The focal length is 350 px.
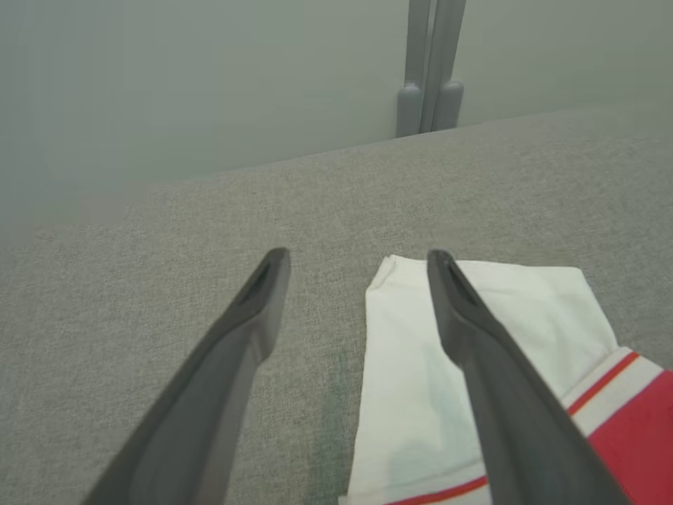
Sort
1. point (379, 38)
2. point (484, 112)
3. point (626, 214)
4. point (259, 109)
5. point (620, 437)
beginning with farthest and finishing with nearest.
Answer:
point (484, 112) > point (259, 109) > point (379, 38) > point (626, 214) > point (620, 437)

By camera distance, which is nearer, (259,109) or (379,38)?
(379,38)

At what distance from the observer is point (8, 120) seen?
1.553 ft

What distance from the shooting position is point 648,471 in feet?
0.457

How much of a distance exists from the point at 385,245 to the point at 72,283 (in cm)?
21.3

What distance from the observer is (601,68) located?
0.550m

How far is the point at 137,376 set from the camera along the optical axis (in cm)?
19.1

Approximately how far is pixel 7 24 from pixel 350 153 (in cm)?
44.8

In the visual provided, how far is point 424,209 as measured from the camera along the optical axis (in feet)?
0.774

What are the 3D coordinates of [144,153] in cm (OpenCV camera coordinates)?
(-31.5, -16.4, 56.1)

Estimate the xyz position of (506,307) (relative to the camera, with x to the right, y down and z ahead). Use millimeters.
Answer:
(92, 30, 181)

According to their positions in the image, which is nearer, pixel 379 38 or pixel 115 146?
pixel 379 38

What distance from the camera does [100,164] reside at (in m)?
0.562

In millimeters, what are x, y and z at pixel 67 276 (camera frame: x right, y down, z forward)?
(-186, 17, 237)

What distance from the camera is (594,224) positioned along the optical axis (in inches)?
8.40

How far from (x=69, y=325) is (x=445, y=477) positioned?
0.230 metres

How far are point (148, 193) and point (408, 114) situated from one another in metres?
0.445

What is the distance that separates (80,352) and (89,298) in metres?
0.038

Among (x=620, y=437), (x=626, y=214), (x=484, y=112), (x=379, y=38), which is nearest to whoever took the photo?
(x=620, y=437)

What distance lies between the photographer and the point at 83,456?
17.2 cm

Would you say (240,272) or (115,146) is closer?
(240,272)

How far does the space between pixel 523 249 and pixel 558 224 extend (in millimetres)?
34

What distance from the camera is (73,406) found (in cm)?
18.6
